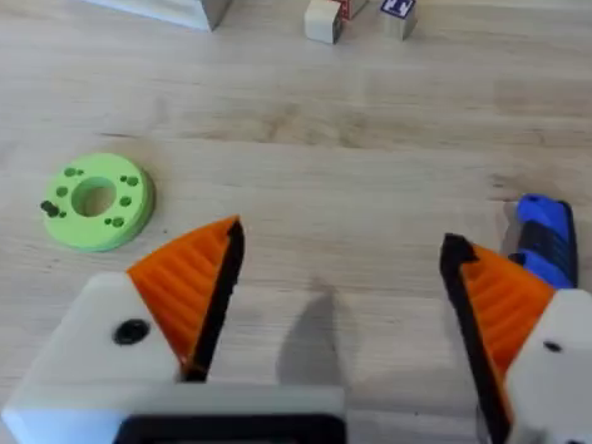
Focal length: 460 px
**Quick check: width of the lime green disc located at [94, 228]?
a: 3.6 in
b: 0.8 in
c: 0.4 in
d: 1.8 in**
a

